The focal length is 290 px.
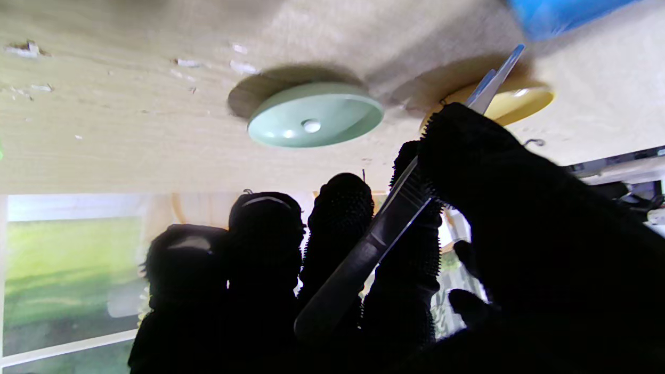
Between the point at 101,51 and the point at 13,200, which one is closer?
the point at 101,51

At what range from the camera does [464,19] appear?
0.151m

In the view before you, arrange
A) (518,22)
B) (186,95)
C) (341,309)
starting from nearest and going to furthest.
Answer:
(341,309) < (518,22) < (186,95)

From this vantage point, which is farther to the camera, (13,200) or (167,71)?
(13,200)

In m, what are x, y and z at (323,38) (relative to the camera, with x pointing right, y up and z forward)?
(-0.005, 0.077, 0.150)

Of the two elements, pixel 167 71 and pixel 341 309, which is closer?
pixel 341 309

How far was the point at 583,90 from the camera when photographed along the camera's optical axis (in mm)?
268

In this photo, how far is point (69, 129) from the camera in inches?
8.15

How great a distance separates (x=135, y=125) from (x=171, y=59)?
0.321 feet

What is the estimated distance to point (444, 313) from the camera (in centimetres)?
78.9

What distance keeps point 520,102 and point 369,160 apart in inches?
8.00

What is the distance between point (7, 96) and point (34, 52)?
0.056 m

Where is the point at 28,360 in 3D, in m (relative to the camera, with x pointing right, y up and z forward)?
(-0.395, -0.226, 0.351)

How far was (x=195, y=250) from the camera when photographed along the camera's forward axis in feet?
0.269

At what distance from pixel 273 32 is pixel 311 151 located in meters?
0.207

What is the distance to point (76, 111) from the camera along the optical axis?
0.182 meters

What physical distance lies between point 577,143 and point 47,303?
2.732ft

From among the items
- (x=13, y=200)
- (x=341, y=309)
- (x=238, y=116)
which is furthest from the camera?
(x=13, y=200)

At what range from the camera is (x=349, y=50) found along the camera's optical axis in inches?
6.43

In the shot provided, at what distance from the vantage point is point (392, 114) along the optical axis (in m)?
0.265

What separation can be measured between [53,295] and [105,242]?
0.090 metres

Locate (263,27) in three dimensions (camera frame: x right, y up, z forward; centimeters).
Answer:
(-3.3, 7.5, 13.7)

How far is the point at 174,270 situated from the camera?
80 millimetres
